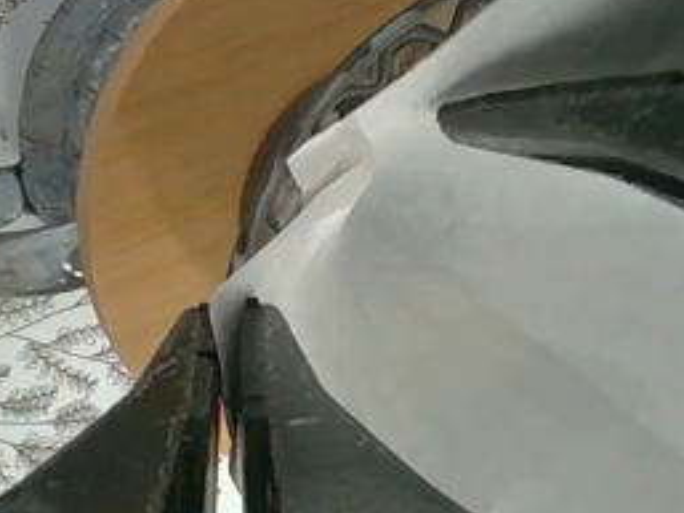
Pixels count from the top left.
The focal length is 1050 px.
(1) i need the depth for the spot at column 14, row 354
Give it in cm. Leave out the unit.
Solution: 30
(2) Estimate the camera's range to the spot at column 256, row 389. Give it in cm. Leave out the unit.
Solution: 11
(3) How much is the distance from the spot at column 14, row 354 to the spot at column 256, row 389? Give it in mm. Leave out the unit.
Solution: 208
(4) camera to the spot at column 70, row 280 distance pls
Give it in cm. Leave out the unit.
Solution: 30
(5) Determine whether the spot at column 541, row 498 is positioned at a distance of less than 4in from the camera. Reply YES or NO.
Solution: NO
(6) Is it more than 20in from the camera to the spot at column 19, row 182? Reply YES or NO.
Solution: NO
